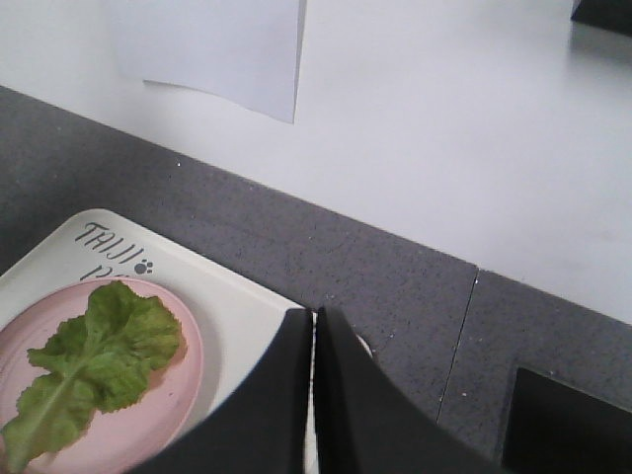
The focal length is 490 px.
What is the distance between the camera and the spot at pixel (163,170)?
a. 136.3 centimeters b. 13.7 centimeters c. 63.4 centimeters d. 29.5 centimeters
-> c
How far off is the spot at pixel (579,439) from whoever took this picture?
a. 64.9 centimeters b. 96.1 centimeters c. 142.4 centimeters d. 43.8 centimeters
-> d
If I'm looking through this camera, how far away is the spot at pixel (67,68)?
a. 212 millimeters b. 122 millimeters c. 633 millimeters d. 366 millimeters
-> c
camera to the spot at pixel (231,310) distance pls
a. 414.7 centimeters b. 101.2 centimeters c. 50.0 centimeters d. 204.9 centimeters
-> c
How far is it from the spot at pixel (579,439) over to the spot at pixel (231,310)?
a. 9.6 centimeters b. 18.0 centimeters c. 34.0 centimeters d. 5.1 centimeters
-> c
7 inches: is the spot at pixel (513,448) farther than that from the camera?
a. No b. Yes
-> b
